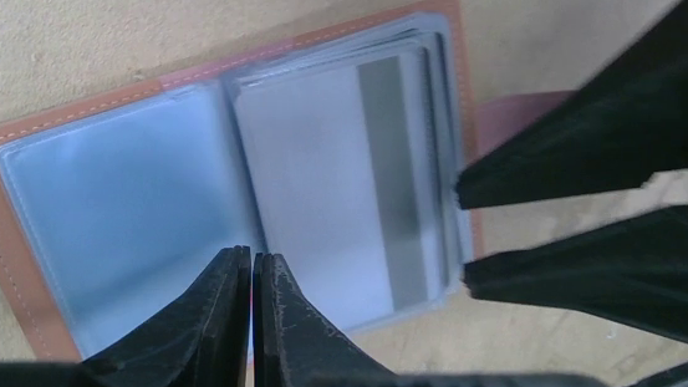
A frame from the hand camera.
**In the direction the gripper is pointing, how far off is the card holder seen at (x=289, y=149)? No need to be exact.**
Approx. 3 cm

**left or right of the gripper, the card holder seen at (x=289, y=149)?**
Right

